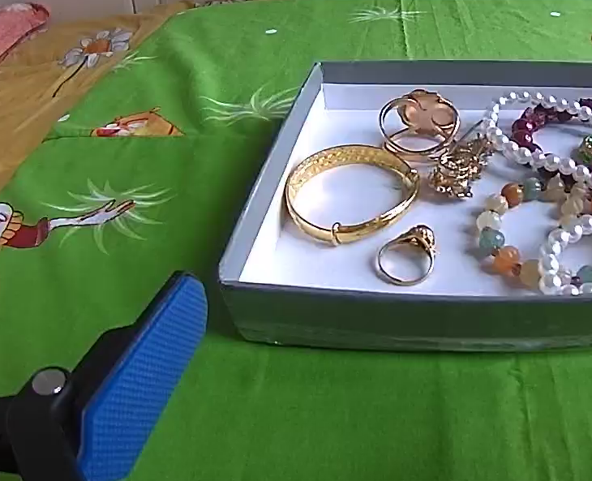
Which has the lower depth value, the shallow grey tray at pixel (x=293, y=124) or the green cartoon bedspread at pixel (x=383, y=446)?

the green cartoon bedspread

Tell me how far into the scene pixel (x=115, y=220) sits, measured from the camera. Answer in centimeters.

24.7 centimeters

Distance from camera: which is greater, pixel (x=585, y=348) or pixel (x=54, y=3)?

pixel (x=54, y=3)

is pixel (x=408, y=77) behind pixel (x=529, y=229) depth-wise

yes

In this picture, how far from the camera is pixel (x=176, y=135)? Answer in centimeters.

29.8 centimeters

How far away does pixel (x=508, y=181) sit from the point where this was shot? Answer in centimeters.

21.7 centimeters

